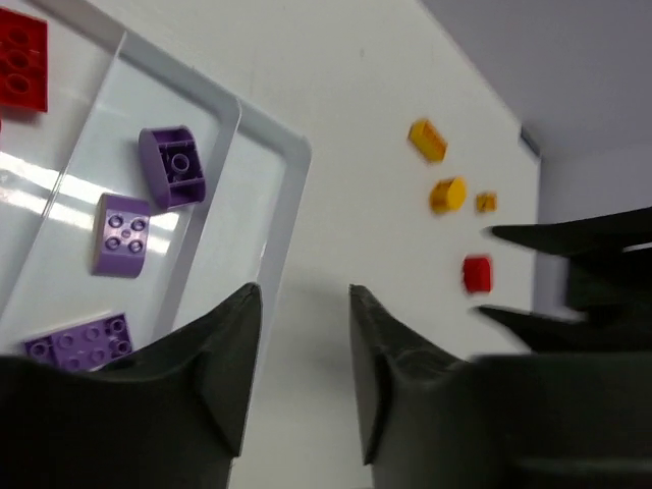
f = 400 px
Given the gripper's current pointing direction, how far ahead of the fingertips is the tray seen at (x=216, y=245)? Report lengths in m. Just the number.

0.153

What left-right shift would put the TCP in line with the red lego seen at (x=23, y=33)? Report lengths in m.

left 0.189

In which lateral direction, left or right, does the purple lego seen at (x=168, y=148) sit relative to the gripper?

left

Tell me which way, left or right, the TCP should go for the purple brick seen at (x=85, y=346).

left

What's the forward offset of the purple brick seen at (x=85, y=346) from the fingertips along the tool axis? Report lengths in m. Just the number.

0.039

Looking at the gripper, is the tray off to its left or its right?

left

